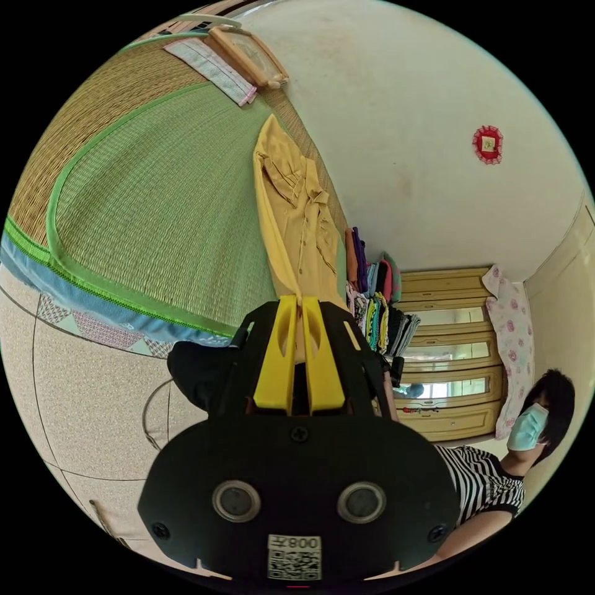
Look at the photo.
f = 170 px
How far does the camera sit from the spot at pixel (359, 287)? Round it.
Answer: Estimated at 1.27 meters.
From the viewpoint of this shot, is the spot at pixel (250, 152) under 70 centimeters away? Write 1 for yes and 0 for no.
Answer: 1
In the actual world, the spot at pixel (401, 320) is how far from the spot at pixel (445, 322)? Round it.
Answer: approx 0.70 meters
